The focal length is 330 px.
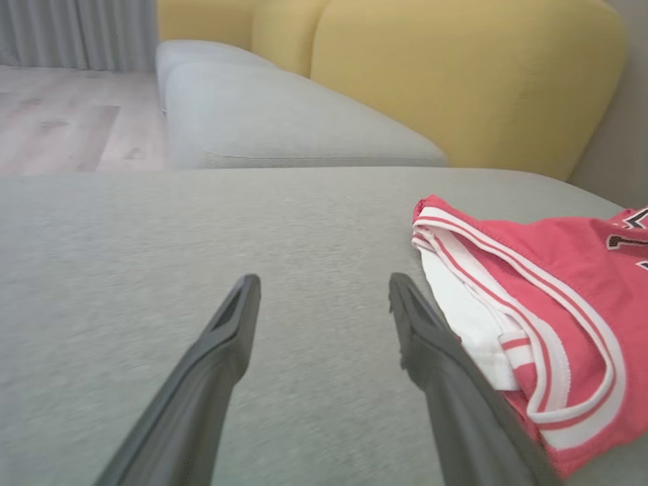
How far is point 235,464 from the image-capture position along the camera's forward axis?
0.397 feet

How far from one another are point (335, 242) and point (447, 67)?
2.399 ft

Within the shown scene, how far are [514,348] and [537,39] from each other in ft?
2.266

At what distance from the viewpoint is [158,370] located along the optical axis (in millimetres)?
145

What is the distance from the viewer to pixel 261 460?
0.405ft

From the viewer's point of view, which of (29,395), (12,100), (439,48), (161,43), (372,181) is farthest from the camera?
(161,43)

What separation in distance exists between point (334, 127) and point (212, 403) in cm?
66.4

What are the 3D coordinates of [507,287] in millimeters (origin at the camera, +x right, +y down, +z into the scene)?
(113, 27, 201)

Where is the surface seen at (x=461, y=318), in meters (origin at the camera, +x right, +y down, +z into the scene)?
(0.081, 0.045, 0.193)

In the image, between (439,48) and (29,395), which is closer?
(29,395)

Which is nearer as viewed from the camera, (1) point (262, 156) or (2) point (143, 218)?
(2) point (143, 218)

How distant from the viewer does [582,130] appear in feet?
2.424

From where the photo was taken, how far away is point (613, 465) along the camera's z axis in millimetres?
155

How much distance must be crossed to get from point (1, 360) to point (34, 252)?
0.086 meters

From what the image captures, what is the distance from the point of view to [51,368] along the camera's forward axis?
139 mm

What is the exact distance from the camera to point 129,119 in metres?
1.714

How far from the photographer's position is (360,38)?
1.134 meters

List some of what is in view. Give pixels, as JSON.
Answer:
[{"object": "garment", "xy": [565, 303]}]
